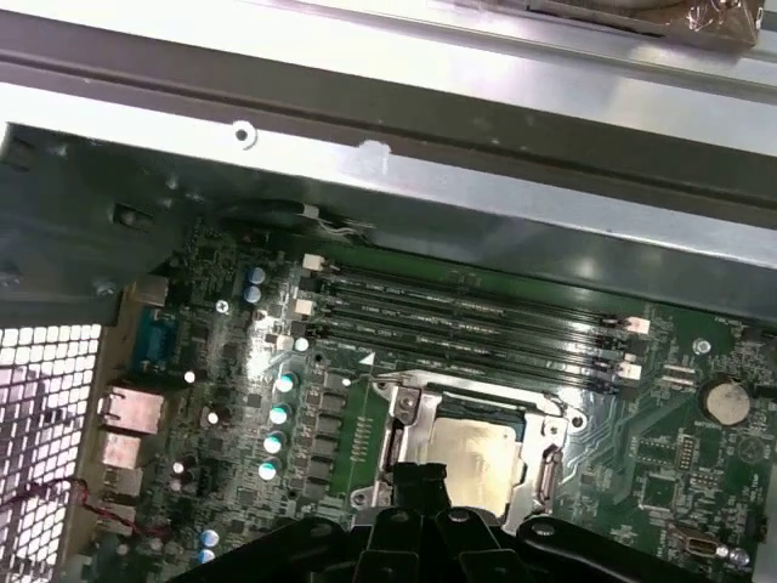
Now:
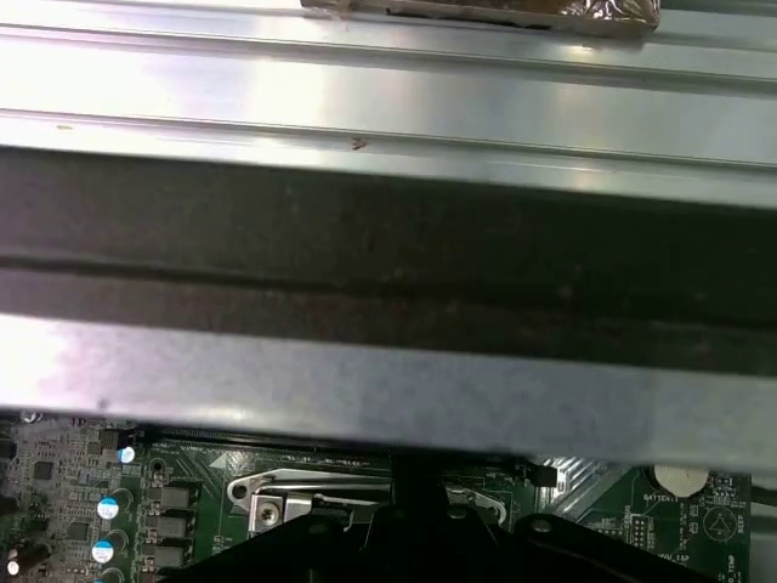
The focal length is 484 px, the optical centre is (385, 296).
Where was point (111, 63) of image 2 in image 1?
[289, 27]
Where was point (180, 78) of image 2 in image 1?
[346, 46]
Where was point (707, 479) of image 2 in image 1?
[747, 413]
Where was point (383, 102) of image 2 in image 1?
[513, 86]
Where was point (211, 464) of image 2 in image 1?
[361, 361]
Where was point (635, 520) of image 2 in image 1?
[685, 440]
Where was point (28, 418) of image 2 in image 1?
[221, 309]
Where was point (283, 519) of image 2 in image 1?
[418, 408]
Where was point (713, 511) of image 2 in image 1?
[747, 440]
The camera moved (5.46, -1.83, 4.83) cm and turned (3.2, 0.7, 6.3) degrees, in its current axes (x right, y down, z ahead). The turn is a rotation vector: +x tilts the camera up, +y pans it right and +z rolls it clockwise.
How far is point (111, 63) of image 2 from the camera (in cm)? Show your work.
Match in image 1: (289, 27)
Lens distortion: small
With the camera's turn undone = (289, 27) rotated by (-3.2, -0.7, -6.3) degrees = (259, 73)
Shift in x = 259 - 111 = 148 px
Pixels from centre = 259 - 385 = -126 px
Depth = (focal length * move right - pixels from centre * move ahead) / shift = (484 * 5.46 - (-126) * 4.83) / 148 = (2642.64 - (-608.58)) / 148 = 3251.22 / 148 = 22.0 cm
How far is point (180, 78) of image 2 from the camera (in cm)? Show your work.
Match in image 1: (346, 46)
Lens distortion: small
With the camera's turn undone = (346, 46) rotated by (-3.2, -0.7, -6.3) degrees = (316, 85)
Shift in x = 316 - 180 = 136 px
Pixels from centre = 316 - 385 = -69 px
Depth = (focal length * move right - pixels from centre * move ahead) / shift = (484 * 5.46 - (-69) * 4.83) / 136 = (2642.64 - (-333.27)) / 136 = 2975.91 / 136 = 21.9 cm
